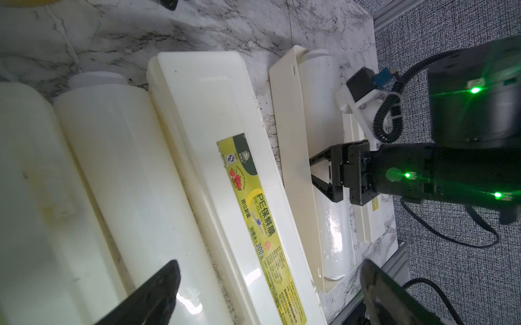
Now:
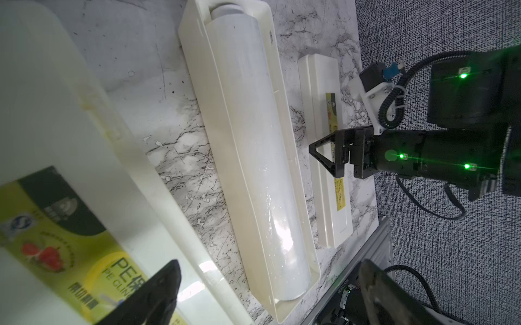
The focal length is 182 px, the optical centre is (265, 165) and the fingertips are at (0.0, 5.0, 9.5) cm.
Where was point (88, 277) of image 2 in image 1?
[248, 198]
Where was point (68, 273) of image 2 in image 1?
[242, 192]
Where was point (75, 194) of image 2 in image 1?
[249, 150]
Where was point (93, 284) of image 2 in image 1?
[249, 203]
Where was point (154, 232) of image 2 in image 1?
[274, 183]
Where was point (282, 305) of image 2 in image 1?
[328, 282]
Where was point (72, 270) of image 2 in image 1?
[243, 191]
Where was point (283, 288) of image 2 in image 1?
[330, 266]
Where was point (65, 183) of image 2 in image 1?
[246, 143]
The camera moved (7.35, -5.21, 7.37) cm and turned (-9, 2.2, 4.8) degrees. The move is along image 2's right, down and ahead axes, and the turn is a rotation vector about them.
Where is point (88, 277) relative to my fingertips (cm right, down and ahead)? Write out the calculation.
Match in image 1: (248, 198)
Lens distortion: small
With the camera's turn undone = (248, 198) rotated by (9, -2.2, -4.8) degrees = (243, 171)
Parallax in x = 243 - 88 = 155 px
Pixels from centre = 243 - 265 = -22 px
Depth = (focal length * move right - pixels from centre * move ahead) / parallax = (182 * 7.35 - (-22) * 7.37) / 155 = (1337.7 - (-162.14)) / 155 = 1499.84 / 155 = 9.7 cm
Right of the camera ~ -9.5 cm
Down from the camera ~ 5.6 cm
Offset = (right, down, depth) - fingertips = (-9.5, 5.6, 9.7) - (0.0, 5.0, 9.5) = (-9.5, 0.6, 0.2) cm
Between the fingers? no
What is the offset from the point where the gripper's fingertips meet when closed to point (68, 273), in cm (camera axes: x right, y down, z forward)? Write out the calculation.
Match in image 1: (242, 192)
Lens distortion: small
With the camera's turn undone = (242, 192) rotated by (9, -2.2, -4.8) degrees = (236, 165)
Parallax in x = 236 - 68 = 168 px
Pixels from centre = 236 - 265 = -29 px
Depth = (focal length * move right - pixels from centre * move ahead) / parallax = (182 * 7.35 - (-29) * 7.37) / 168 = (1337.7 - (-213.73)) / 168 = 1551.43 / 168 = 9.2 cm
Right of the camera ~ -10.1 cm
Down from the camera ~ 5.1 cm
Offset = (right, down, depth) - fingertips = (-10.1, 5.1, 9.2) - (0.0, 5.0, 9.5) = (-10.1, 0.1, -0.3) cm
Between the fingers? no
